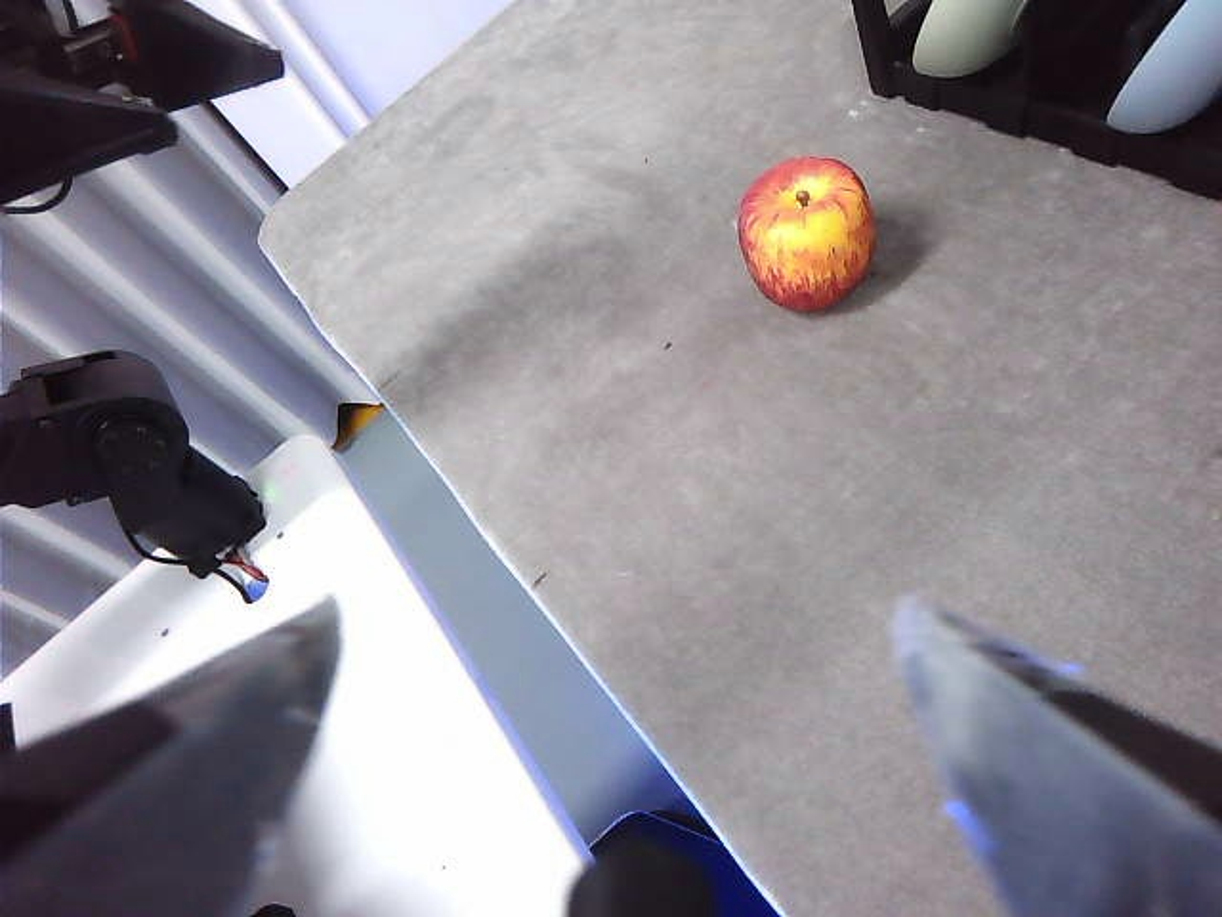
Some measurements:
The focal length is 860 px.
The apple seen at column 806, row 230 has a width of 70 millimetres.
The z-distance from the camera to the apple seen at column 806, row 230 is 428 millimetres.
